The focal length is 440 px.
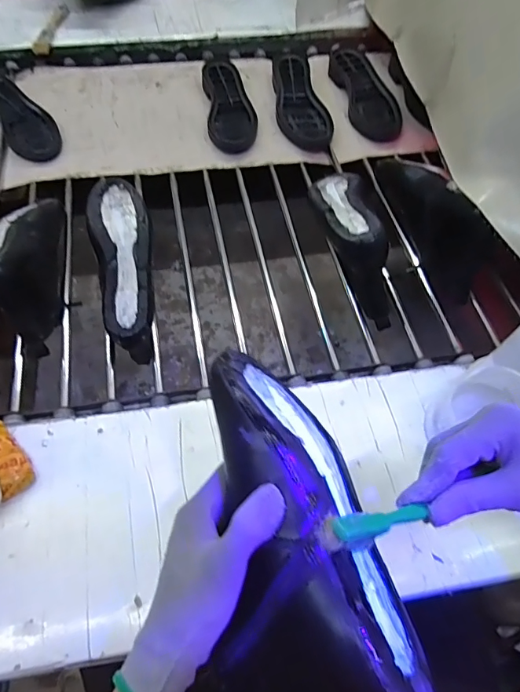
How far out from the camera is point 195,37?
95.3cm

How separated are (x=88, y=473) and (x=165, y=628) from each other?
25.2cm

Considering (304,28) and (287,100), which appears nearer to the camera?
(287,100)

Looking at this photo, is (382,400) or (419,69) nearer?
(382,400)

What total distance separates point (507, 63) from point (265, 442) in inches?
23.90

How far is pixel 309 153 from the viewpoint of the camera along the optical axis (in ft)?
2.659

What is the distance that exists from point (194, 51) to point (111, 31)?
179 mm

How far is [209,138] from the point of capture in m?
0.814

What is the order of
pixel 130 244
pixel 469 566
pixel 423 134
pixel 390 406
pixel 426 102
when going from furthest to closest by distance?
1. pixel 423 134
2. pixel 426 102
3. pixel 130 244
4. pixel 390 406
5. pixel 469 566

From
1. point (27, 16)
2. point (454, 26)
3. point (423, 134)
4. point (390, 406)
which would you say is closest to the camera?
point (390, 406)

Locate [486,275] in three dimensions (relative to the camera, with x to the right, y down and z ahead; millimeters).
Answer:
(311, -97, 604)

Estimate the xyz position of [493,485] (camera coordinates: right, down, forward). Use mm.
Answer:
(148, 88, 278)

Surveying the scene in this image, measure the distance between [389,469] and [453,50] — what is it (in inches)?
24.74

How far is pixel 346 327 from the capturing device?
79.9cm

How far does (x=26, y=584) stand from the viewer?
0.416 meters

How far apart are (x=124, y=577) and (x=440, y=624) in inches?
13.64

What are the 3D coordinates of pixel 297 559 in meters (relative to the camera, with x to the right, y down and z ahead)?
(0.022, 0.126, 0.260)

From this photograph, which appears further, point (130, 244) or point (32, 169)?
point (32, 169)

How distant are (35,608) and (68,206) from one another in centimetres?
58.1

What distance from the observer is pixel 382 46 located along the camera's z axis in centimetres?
96.8

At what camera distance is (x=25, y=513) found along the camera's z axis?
17.55 inches

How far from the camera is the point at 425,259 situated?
2.226 ft

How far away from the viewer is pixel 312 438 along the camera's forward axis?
0.312 metres
